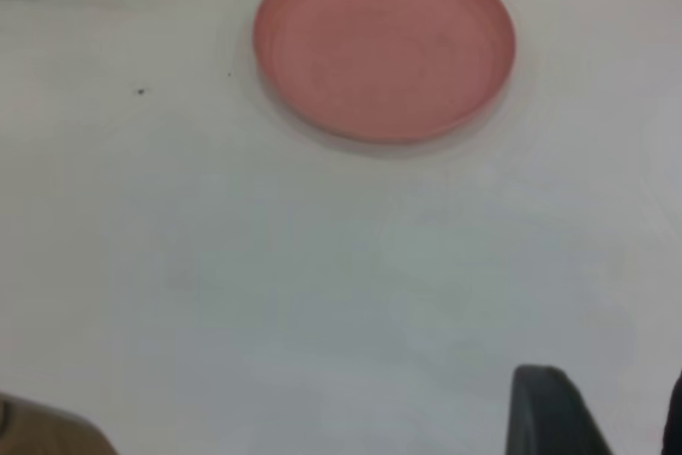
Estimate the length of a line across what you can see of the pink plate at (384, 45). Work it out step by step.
Actual size ~ 20.2 cm
Edges: (255, 45), (514, 45)
Size in the image = 514 - 255 = 259 px
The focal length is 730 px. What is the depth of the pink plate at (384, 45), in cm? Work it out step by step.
Distance = focal length * actual size / size in the image = 730 * 20.2 / 259 = 56.9 cm
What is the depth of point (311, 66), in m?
0.569
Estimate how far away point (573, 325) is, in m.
0.464
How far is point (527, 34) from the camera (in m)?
0.595
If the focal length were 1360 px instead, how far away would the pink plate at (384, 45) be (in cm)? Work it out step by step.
Distance = focal length * actual size / size in the image = 1360 * 20.2 / 259 = 106.1 cm
